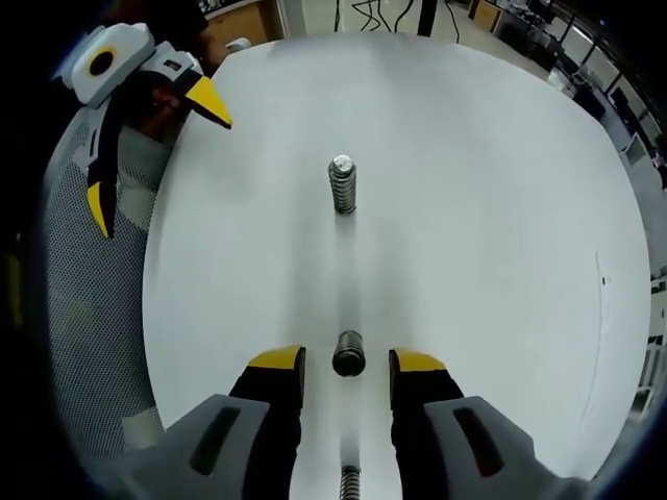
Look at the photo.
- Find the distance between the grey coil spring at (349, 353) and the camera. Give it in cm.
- 9.8 centimeters
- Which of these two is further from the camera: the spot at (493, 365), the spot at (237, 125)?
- the spot at (237, 125)
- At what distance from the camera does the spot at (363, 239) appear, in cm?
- 16.2 centimeters
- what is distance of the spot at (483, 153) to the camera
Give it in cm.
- 17.7 centimeters
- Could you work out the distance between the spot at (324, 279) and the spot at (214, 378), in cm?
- 13.0 centimeters
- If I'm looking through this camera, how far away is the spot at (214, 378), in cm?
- 14.2 centimeters
